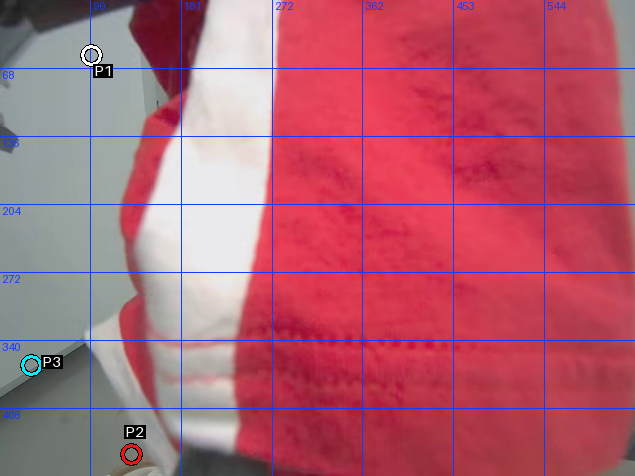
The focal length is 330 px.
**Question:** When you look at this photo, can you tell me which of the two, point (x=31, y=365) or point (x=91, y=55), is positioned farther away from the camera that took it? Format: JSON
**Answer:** {"value": "point (x=31, y=365)"}

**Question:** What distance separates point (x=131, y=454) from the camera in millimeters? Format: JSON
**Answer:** {"value_mm": 507}

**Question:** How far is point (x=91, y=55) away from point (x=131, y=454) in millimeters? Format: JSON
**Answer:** {"value_mm": 659}

